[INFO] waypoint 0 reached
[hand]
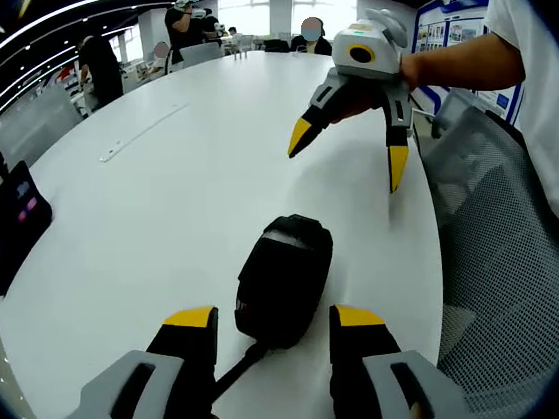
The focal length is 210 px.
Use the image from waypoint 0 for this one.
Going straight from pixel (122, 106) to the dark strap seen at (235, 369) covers 905 mm.
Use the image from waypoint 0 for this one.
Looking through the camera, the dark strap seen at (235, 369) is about 125 mm away.
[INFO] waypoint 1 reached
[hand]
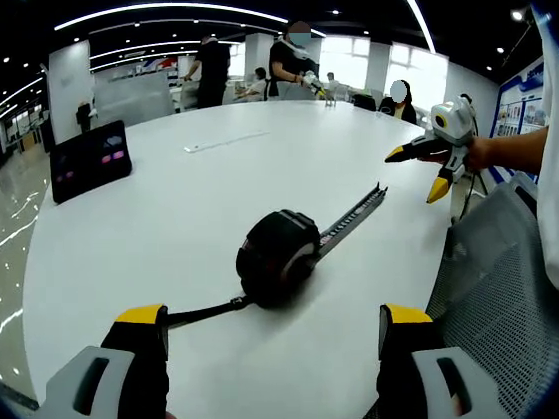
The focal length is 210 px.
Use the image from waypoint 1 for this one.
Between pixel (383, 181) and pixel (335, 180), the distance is 131 mm.
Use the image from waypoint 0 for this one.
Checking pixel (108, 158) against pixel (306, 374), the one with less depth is pixel (306, 374).
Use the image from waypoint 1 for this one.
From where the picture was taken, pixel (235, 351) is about 159 mm away.
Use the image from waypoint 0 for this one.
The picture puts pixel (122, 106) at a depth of 584 mm.
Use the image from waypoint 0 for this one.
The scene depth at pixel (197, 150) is 329 mm.
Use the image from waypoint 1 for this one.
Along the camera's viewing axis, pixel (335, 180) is 436 mm out.
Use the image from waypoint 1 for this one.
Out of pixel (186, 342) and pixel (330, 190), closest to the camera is pixel (186, 342).
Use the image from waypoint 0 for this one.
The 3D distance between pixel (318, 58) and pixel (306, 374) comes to 1630 mm.
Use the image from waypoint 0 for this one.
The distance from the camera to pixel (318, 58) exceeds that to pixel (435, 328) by 1060 mm.
